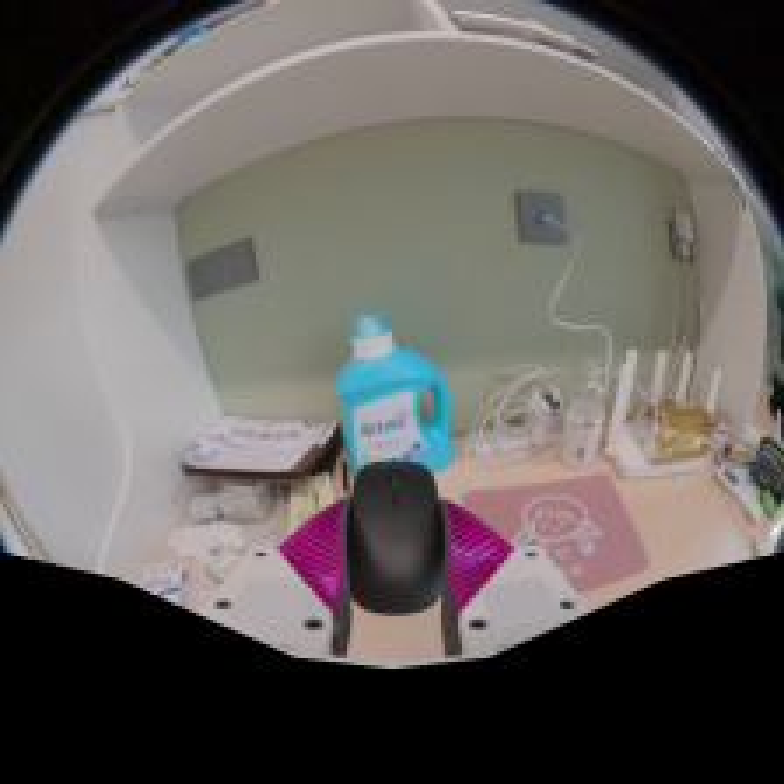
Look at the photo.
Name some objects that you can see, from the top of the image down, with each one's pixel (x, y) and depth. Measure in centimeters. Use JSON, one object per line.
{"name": "gray wall socket", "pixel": [530, 204], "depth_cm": 39.6}
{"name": "gray wall socket", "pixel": [229, 267], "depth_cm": 49.9}
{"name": "blue detergent bottle", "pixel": [383, 379], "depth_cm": 42.4}
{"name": "white cable", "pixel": [512, 390], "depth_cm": 44.8}
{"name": "clear plastic bottle", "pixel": [537, 411], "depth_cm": 47.6}
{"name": "clear plastic bottle", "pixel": [586, 414], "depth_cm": 40.6}
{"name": "white power strip", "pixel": [512, 439], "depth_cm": 51.8}
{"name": "white paper", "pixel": [246, 446], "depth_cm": 52.9}
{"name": "brown clipboard", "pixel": [309, 463], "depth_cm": 44.7}
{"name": "pink mouse pad", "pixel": [582, 526], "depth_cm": 33.7}
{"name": "crumpled white tissue", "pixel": [197, 544], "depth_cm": 38.0}

